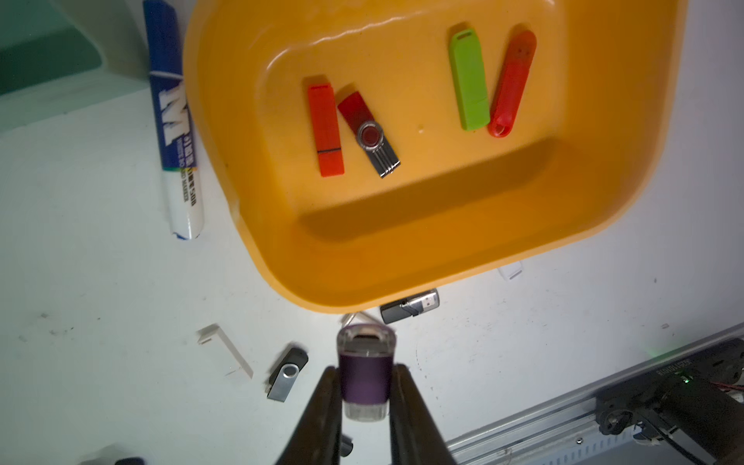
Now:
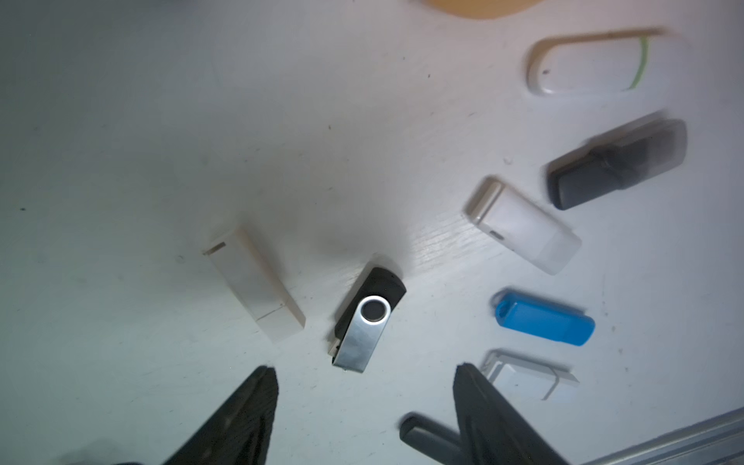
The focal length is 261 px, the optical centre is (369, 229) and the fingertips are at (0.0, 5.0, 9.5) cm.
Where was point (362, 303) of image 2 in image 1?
[284, 367]
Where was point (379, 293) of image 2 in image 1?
[293, 362]
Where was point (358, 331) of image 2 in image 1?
[281, 381]
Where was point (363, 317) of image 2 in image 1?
[284, 374]
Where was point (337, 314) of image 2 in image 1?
[271, 370]
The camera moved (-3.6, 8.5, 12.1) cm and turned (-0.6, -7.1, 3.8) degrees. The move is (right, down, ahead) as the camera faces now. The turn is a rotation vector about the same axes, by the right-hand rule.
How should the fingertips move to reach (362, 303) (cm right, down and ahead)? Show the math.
Match in image 1: (284, 367)
Lens distortion: small, but non-square pixels can throw off triangulation
Estimated depth: about 12.1 cm
Right of the camera: about -0.3 cm
Down from the camera: about 3.2 cm
From the fingertips = (right, down, depth) - fingertips = (-0.3, 3.2, 12.1) - (0.0, 5.0, 9.5) = (-0.3, -1.8, 2.6) cm
Between the fingers? no
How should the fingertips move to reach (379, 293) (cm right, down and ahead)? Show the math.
Match in image 1: (293, 362)
Lens distortion: small, but non-square pixels can throw off triangulation
Estimated depth: about 12.1 cm
Right of the camera: about 0.5 cm
Down from the camera: about 2.8 cm
From the fingertips = (right, down, depth) - fingertips = (0.5, 2.8, 12.1) - (0.0, 5.0, 9.5) = (0.5, -2.2, 2.6) cm
Between the fingers? no
